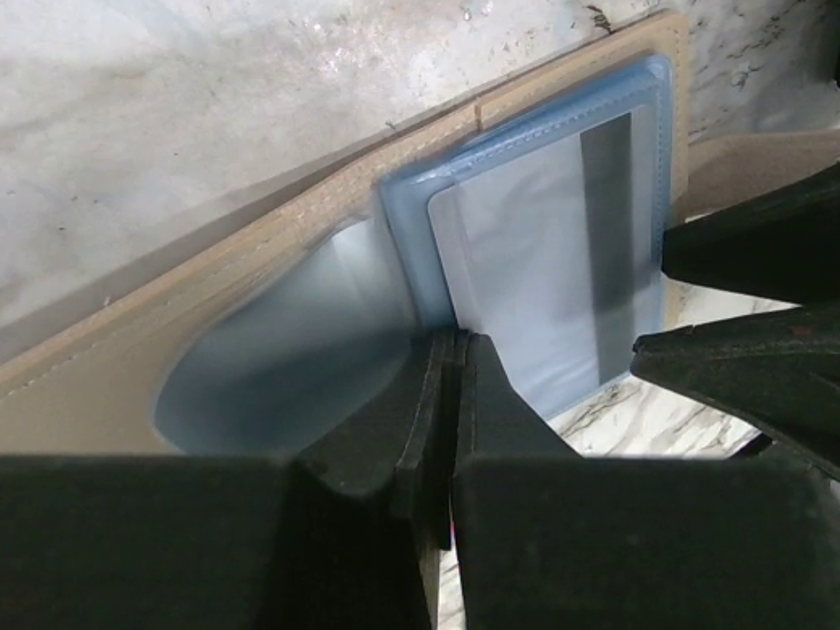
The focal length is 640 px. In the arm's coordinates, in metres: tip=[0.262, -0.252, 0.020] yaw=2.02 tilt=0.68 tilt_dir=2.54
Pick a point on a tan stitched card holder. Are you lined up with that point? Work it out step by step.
Tan stitched card holder: pixel (207, 301)
Where the gripper would land if lowered vertically: (448, 339)
Gap right in the picture ~ -0.049 m
Gap up in the picture ~ 0.030 m
Picture right, in the arm's axes = (cos(yaw), sin(yaw)) = (cos(2.02), sin(2.02)) = (-0.434, 0.901)
Picture up, in the arm's axes = (-sin(yaw), cos(yaw)) = (-0.901, -0.434)
Move = gap right * picture right + gap up * picture up = -0.049 * (-0.434, 0.901) + 0.030 * (-0.901, -0.434) = (-0.006, -0.057) m
Target = tip + move = (0.262, -0.252) + (-0.006, -0.057) = (0.256, -0.309) m
Length of the move = sqrt((-0.006)**2 + (-0.057)**2) = 0.057 m
Lined up (within 0.02 m)? 0.057 >= 0.02, so no
